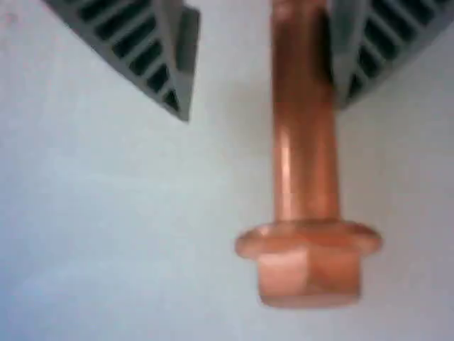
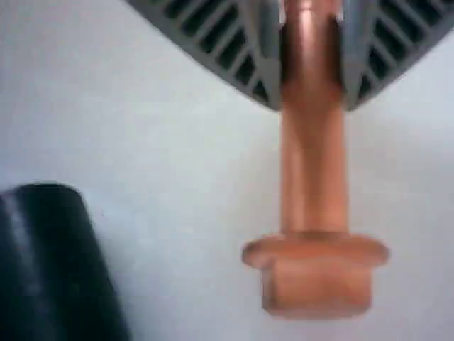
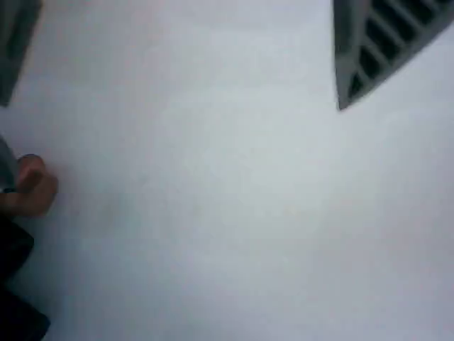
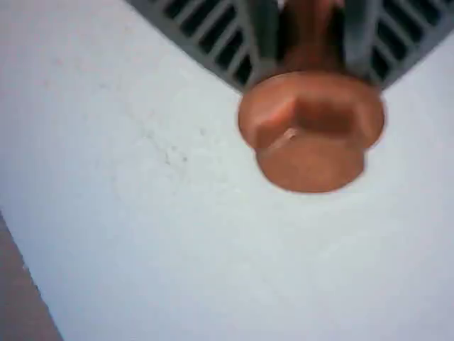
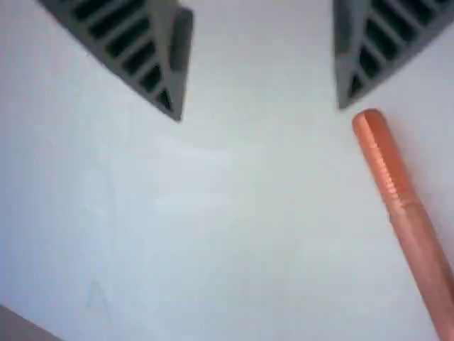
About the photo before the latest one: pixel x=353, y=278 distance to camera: 28.0 centimeters
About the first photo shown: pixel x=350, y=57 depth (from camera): 8.8 centimeters
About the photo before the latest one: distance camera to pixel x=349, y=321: 26.9 centimeters
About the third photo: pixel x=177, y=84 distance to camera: 20.0 centimeters
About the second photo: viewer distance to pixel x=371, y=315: 18.4 centimeters
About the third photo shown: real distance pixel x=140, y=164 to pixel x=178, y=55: 7.1 centimeters
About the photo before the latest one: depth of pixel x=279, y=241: 26.2 centimeters
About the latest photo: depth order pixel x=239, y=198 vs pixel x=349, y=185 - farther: Pixel x=349, y=185
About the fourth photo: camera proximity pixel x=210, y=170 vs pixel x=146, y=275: Pixel x=146, y=275
